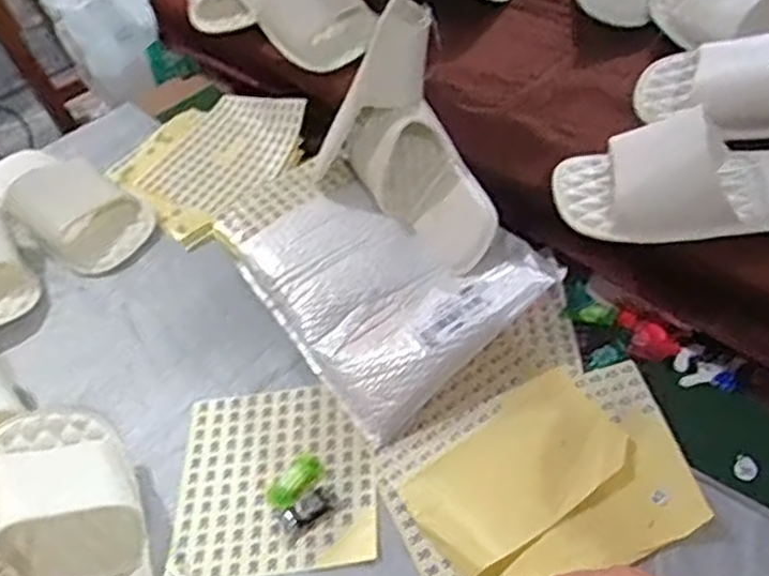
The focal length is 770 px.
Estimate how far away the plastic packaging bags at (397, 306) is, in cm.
72.5
